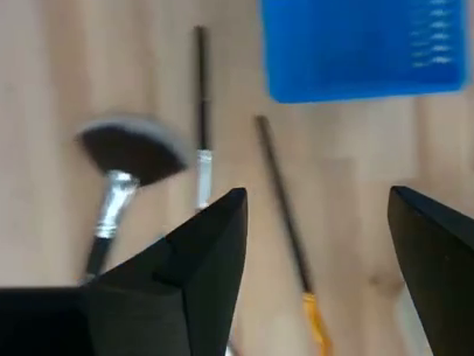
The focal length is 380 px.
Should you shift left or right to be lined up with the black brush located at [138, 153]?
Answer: Left
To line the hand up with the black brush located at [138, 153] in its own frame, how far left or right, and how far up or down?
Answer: Left: 0.114 m, down: 0.041 m
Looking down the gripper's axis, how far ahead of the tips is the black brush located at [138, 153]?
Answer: 0.141 m
